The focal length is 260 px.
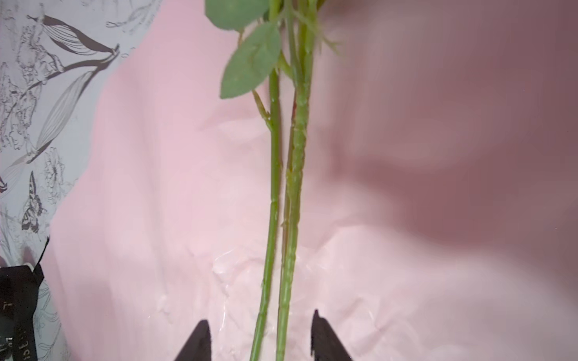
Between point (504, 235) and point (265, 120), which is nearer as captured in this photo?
point (504, 235)

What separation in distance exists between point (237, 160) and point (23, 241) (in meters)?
0.401

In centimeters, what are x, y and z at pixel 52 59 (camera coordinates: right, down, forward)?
(-28.5, -13.6, 29.0)

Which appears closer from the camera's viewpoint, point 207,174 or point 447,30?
point 447,30

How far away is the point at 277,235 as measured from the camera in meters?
0.164

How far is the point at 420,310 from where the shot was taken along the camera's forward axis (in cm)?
13.1

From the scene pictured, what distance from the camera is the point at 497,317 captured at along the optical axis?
0.391 ft

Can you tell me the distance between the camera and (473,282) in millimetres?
122

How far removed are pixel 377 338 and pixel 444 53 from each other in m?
0.130

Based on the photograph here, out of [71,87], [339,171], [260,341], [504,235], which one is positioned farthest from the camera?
[71,87]

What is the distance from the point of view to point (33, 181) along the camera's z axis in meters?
0.322

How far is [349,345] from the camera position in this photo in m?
0.145

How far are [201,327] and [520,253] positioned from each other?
4.96 inches

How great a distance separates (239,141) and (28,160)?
1.191 feet

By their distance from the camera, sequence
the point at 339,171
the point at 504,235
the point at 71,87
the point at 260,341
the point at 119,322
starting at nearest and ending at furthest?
the point at 504,235, the point at 339,171, the point at 260,341, the point at 119,322, the point at 71,87

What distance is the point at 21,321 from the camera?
0.319 metres

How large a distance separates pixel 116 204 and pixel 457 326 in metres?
0.270

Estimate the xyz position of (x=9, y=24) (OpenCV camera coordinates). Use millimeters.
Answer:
(-409, -214, 346)

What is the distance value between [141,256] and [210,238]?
0.087m

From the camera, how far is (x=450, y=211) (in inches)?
4.95

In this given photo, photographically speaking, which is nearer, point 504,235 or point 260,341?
point 504,235

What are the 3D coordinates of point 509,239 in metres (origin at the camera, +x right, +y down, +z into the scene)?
(0.088, 0.022, 0.118)

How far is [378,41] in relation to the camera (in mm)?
137
